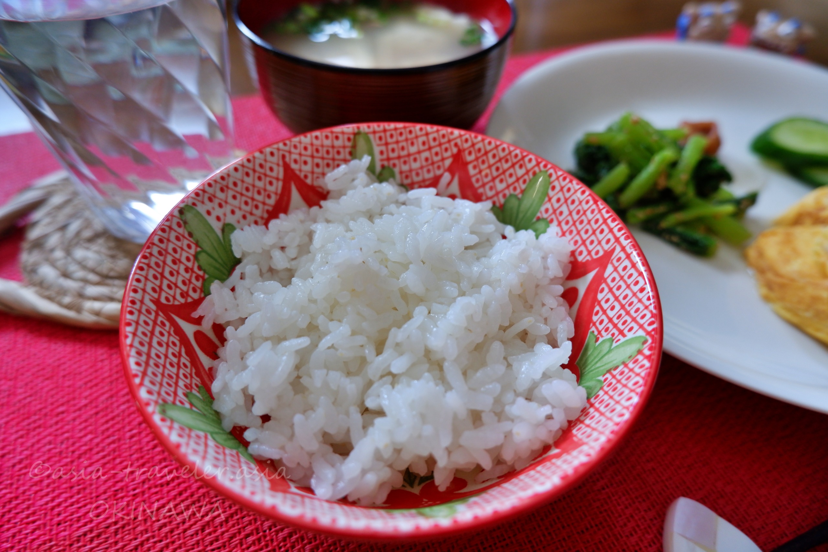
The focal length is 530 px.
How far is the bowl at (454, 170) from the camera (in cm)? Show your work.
Edges: (119, 329), (660, 329)
Physical size ~ 15.3 cm
Size in pixels = 660 - 119 = 541 px
Depth = focal length * physical size / size in pixels = 530 * 15.3 / 541 = 15.0 cm
